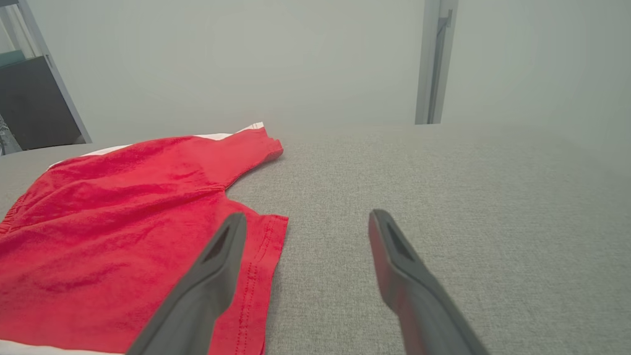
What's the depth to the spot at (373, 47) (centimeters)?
73 cm
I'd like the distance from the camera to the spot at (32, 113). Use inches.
57 in
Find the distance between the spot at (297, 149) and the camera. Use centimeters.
43 cm
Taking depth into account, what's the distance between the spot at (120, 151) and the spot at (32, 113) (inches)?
63 in
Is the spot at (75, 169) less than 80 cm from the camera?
Yes
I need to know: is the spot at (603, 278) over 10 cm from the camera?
Yes
